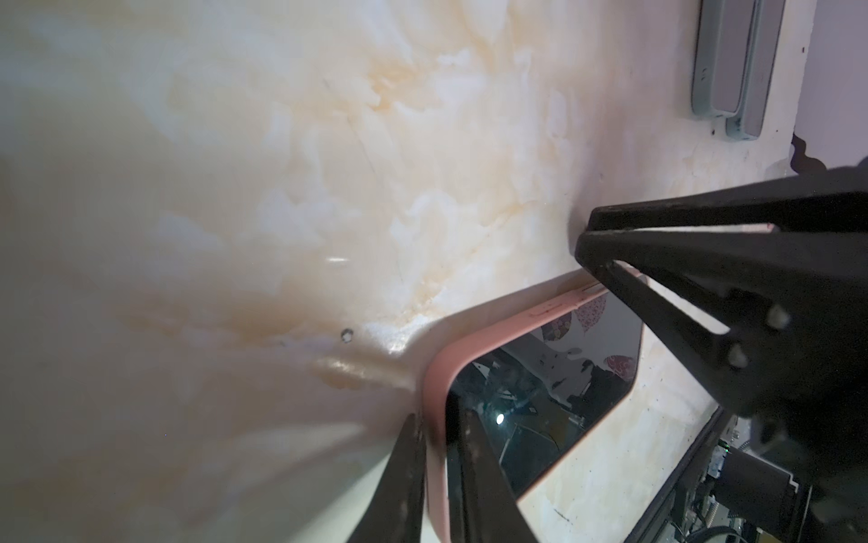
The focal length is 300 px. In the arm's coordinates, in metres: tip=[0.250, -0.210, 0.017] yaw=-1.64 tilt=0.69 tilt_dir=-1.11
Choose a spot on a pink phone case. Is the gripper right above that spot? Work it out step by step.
Pink phone case: at (462, 351)
Going straight down, the gripper lands at: (437, 434)
Error right in the picture ≈ 0.013 m
Error up in the picture ≈ 0.022 m
Picture right, in the arm's axes = (cos(yaw), sin(yaw)) = (cos(-1.64), sin(-1.64)) = (-0.069, -0.998)
Picture up, in the arm's axes = (-sin(yaw), cos(yaw)) = (0.998, -0.069)
Move = error right × picture right + error up × picture up = 0.013 × (-0.069, -0.998) + 0.022 × (0.998, -0.069) = (0.021, -0.014) m
Target = tip + move = (0.250, -0.210) + (0.021, -0.014) = (0.271, -0.224) m
Distance to move = √(0.021² + (-0.014)²) = 0.025 m
Lined up (within 0.02 m)? 0.025 ≥ 0.02, so no
